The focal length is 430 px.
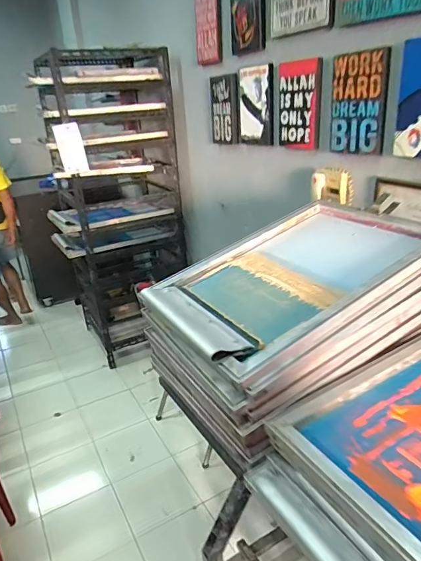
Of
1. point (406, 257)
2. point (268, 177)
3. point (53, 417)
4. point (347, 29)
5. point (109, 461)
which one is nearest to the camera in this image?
point (406, 257)

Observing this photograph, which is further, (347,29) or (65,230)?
(65,230)

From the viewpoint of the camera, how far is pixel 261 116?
6.238 feet

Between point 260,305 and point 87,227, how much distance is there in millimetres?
1918

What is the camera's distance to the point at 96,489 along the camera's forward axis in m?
2.057

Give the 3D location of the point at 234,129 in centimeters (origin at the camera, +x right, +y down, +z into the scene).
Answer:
(12.1, -75.0, 211.9)

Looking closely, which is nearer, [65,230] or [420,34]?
[420,34]

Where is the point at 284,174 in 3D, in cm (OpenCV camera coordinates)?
(33.2, -47.8, 191.5)

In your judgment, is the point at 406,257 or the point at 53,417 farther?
the point at 53,417

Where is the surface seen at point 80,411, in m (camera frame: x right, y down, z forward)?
(-0.778, 0.782, 2.546)

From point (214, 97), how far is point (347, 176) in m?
0.989

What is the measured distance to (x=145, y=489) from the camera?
2.047 meters

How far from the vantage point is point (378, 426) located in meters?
0.799

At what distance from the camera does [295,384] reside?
84.5cm

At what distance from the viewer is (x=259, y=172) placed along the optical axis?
81.64 inches

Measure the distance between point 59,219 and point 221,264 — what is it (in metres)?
1.864

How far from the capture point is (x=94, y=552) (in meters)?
1.767

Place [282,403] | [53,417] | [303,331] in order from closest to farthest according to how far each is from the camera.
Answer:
[282,403], [303,331], [53,417]

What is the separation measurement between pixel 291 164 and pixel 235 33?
2.210 feet

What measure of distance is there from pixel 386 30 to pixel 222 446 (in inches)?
49.56

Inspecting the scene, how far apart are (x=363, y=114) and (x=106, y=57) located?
1603 mm

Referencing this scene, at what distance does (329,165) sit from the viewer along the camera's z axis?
63.25 inches

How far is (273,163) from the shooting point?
6.407 feet
